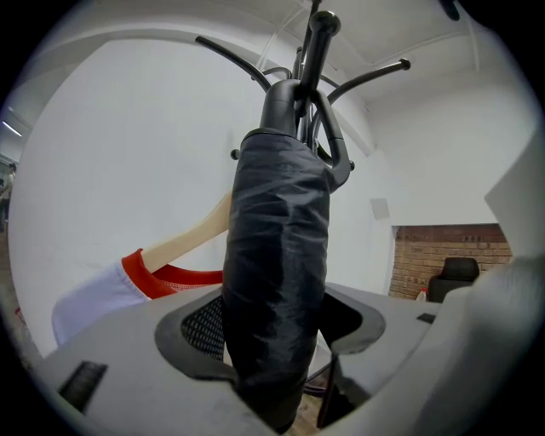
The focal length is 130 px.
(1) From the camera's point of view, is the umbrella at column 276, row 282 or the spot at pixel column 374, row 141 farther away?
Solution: the spot at pixel column 374, row 141
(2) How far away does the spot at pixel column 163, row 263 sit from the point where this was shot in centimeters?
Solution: 8.9cm
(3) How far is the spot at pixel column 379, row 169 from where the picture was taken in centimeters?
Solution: 110.9cm
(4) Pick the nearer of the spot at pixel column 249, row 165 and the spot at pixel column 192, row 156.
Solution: the spot at pixel column 249, row 165
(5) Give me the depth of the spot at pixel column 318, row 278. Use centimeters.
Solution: 7.6cm
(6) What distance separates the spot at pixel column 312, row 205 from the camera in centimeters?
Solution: 7.6cm
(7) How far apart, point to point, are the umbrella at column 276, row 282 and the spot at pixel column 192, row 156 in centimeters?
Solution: 45.2cm
